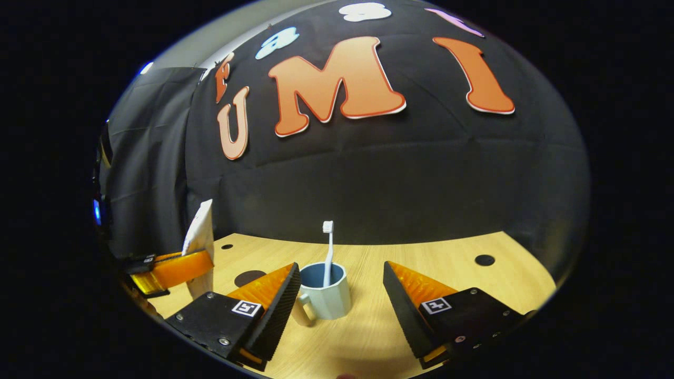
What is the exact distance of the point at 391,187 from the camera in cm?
39.2

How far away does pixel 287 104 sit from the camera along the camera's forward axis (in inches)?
16.29

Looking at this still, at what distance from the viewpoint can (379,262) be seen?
15.02 inches

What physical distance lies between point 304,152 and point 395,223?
33.1 cm

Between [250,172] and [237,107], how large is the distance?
0.322 m

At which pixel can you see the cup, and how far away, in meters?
(326, 295), 0.190 meters

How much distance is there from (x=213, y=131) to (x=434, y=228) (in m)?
1.060

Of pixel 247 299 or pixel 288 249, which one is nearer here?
pixel 247 299

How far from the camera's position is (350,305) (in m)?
0.227

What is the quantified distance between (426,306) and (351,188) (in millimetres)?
382

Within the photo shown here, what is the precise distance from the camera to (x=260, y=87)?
432 mm

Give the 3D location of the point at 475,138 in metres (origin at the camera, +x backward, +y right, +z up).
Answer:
(-0.263, 0.310, 0.143)

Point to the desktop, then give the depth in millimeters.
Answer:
(447, 268), 278 millimeters

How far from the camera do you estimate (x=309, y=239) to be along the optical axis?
0.552 meters

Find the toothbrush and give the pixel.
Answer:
(328, 249)

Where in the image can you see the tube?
[199,235]

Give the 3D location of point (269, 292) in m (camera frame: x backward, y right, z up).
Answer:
(-0.091, -0.048, -0.078)

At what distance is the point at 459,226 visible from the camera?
35.3 centimetres

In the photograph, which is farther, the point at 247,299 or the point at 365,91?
the point at 365,91

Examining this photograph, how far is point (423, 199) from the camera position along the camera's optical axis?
1.219 feet

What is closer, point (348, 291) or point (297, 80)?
point (348, 291)
